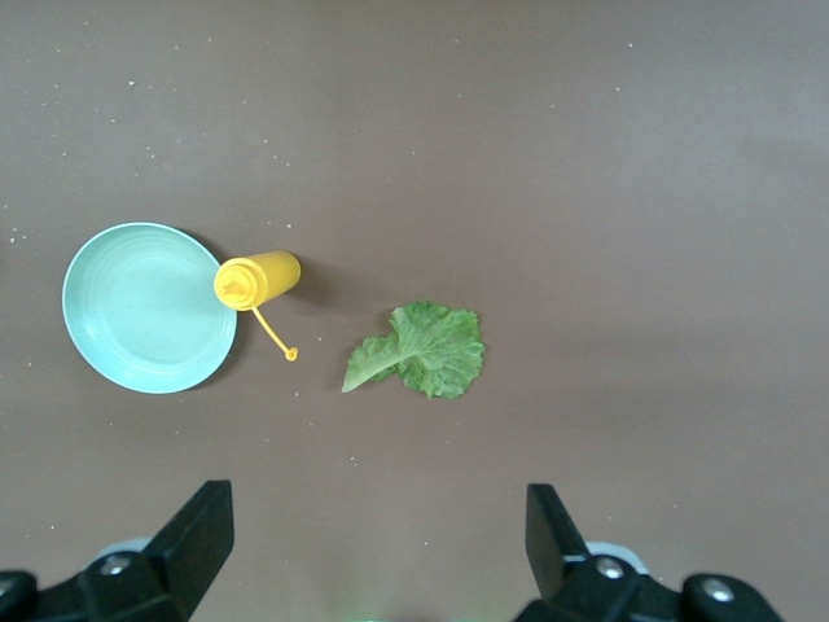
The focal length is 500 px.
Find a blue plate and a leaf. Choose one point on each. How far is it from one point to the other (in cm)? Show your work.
Blue plate: at (145, 316), depth ≈ 58.7 cm
Leaf: at (435, 349), depth ≈ 58.3 cm
Difference in the image plane ≈ 34.4 cm
Depth difference = 58.7 - 58.3 = 0.4 cm
Distance = √(difference in the image plane² + depth difference²) = √(34.4² + 0.4²) = 34.4 cm
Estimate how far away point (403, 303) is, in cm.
59.2
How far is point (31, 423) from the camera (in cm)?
62.1
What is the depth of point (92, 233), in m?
0.575
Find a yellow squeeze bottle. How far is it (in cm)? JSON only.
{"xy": [249, 281], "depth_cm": 43.5}
